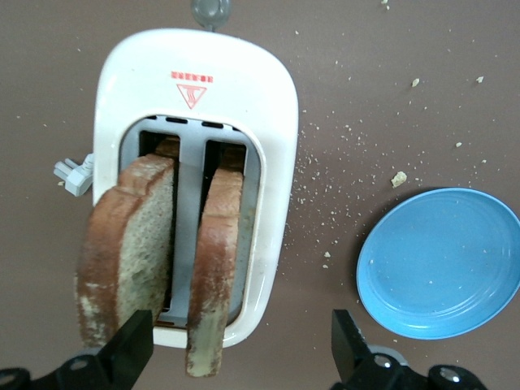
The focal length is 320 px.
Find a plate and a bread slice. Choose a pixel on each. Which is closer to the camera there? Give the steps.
Plate: at (439, 263), depth ≈ 38.4 cm
Bread slice: at (215, 255), depth ≈ 13.8 cm
Comparison: 13.8 < 38.4
Answer: bread slice
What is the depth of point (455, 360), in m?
0.434
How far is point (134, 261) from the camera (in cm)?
15.7
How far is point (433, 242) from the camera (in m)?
0.376
